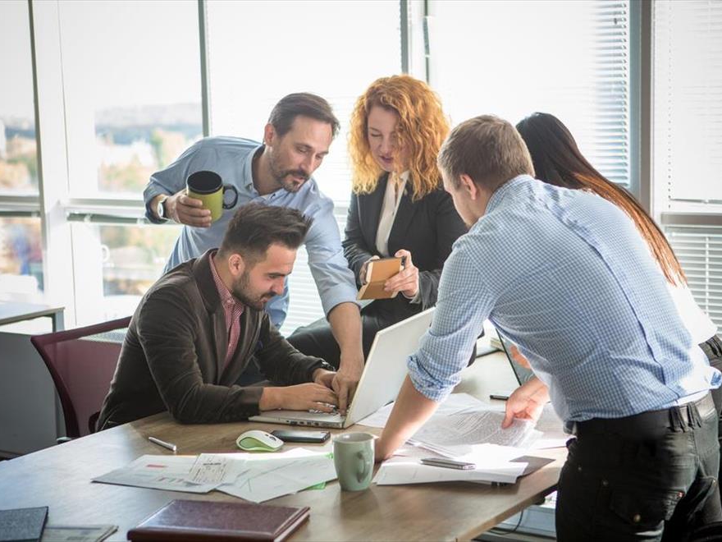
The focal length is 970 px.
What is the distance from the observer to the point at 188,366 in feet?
8.34

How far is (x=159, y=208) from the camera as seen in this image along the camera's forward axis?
3429 millimetres

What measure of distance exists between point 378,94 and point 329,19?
51.4 inches

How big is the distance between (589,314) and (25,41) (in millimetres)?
4516

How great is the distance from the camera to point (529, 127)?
8.02 feet

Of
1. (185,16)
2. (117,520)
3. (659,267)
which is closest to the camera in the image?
(117,520)

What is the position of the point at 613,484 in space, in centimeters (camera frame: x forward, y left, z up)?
(182, -47, -40)

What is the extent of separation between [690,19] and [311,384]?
2171 millimetres

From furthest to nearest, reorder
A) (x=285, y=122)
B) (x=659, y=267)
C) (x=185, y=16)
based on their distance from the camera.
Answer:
1. (x=185, y=16)
2. (x=285, y=122)
3. (x=659, y=267)

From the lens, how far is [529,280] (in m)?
1.86

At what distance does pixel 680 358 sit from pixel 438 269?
5.08 ft

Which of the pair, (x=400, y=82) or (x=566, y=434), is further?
(x=400, y=82)

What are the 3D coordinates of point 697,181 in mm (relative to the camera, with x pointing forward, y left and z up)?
(3787, -1316, 348)

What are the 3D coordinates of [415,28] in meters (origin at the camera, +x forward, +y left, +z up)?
(4.32, -0.24, 1.08)

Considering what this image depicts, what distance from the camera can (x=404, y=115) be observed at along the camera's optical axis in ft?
11.0

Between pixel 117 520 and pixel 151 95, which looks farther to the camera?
pixel 151 95

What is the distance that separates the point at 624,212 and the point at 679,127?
5.76 feet

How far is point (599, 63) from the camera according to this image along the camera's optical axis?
391 cm

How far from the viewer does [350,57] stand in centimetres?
452

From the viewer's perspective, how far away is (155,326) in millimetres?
2575

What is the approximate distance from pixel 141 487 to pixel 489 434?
0.81 meters

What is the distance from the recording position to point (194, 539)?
65.9 inches

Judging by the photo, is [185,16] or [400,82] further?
[185,16]
